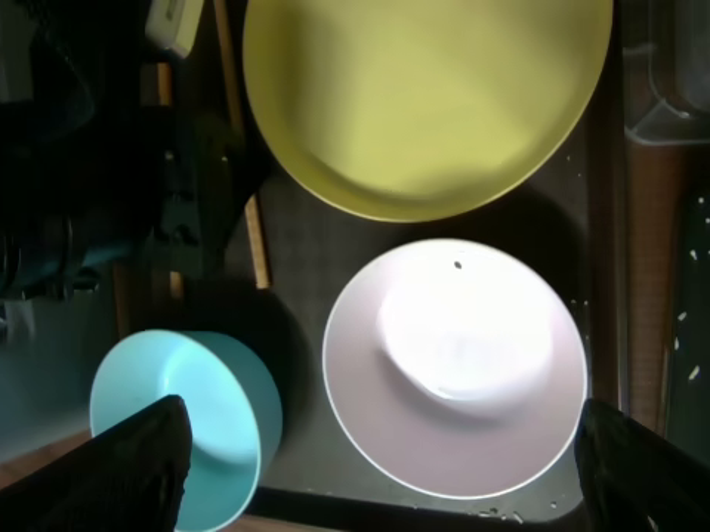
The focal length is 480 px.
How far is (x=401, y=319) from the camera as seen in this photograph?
0.265m

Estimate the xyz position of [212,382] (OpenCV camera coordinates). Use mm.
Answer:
(-92, 75, 316)

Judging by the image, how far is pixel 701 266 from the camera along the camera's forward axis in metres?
0.213

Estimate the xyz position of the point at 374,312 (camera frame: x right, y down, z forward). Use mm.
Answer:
(11, 25, 258)

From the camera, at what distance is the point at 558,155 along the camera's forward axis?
23.1 centimetres

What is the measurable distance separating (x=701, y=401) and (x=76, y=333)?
362mm

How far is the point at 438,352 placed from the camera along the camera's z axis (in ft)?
0.853

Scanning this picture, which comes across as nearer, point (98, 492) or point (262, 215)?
point (98, 492)

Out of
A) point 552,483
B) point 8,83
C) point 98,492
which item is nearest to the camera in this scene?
point 98,492

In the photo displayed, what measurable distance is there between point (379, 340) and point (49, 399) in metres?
0.211

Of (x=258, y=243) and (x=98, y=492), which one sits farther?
(x=258, y=243)

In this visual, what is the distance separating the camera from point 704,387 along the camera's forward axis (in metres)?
0.217

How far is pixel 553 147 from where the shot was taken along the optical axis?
21.6 centimetres

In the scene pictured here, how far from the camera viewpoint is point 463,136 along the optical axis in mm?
245

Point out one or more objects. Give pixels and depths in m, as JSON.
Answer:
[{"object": "white bowl", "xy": [454, 368], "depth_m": 0.257}]

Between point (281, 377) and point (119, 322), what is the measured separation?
13.1 cm

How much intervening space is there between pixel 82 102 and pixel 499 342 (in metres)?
0.210

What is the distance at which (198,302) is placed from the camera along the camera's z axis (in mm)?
317
